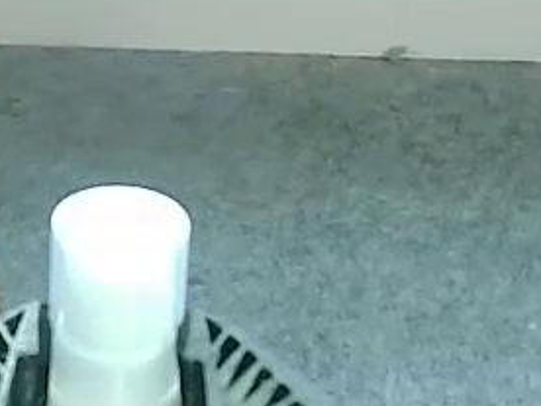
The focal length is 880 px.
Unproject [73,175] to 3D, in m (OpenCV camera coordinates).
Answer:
(-0.104, -0.014, 0.460)

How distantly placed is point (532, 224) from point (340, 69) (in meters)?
0.146

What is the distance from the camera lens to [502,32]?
20.21 inches

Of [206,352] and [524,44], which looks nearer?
[206,352]

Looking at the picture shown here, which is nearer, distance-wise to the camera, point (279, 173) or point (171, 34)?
point (279, 173)

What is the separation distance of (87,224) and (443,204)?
13.11 inches

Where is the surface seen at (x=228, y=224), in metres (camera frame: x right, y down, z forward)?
(-0.021, 0.011, 0.434)

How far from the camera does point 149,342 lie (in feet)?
0.418

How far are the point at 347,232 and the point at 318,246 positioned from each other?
1.7cm

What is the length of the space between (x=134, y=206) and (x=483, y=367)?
0.271 metres

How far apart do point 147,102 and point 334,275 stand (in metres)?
0.162

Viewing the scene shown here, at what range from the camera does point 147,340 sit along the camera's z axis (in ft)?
0.417

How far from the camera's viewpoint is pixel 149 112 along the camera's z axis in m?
0.495

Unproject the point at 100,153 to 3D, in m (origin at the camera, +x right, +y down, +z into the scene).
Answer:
(-0.092, -0.026, 0.473)

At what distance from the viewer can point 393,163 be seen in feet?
1.513

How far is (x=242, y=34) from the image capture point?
53.1 cm

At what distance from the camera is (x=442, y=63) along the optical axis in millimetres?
518

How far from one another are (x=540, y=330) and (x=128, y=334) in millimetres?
295

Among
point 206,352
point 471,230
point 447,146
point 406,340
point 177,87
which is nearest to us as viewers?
point 206,352

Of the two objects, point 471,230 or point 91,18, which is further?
point 91,18

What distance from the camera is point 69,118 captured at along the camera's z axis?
1.621ft

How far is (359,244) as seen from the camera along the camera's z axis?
0.424 meters

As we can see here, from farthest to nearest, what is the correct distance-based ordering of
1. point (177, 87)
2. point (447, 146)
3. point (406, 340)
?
point (177, 87)
point (447, 146)
point (406, 340)
